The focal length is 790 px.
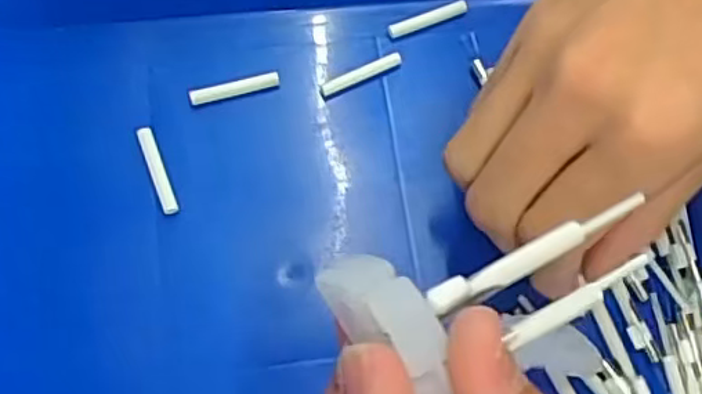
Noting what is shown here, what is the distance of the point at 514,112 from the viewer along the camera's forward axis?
0.773 ft

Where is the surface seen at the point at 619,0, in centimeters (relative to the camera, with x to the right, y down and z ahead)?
(7.6, -5.6, 21.9)

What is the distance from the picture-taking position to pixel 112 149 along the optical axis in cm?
28.8

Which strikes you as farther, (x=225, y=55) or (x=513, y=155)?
(x=225, y=55)

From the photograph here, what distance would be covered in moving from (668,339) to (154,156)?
195 mm

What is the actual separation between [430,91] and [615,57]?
0.339 feet

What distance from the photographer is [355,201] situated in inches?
11.47

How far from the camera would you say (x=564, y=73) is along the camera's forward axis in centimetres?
21.7

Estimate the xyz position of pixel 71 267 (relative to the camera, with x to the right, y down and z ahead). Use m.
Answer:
(-0.094, 0.024, 0.272)

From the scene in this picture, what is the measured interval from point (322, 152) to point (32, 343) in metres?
0.12

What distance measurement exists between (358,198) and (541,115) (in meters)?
0.09

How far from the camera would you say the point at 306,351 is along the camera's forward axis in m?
0.27

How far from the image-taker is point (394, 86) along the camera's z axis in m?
0.31

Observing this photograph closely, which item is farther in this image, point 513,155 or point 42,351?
point 42,351

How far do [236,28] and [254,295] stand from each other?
0.10 m

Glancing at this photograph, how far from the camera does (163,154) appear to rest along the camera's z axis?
11.42 inches

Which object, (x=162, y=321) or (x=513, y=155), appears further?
(x=162, y=321)

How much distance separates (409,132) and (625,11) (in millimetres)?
103

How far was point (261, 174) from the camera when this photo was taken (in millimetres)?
293

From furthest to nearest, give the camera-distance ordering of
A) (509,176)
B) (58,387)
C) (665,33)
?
(58,387)
(509,176)
(665,33)

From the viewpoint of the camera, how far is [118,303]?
0.892 ft

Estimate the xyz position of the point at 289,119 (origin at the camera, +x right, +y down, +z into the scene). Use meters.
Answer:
(-0.023, -0.029, 0.299)

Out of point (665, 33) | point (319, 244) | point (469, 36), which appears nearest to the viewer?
point (665, 33)
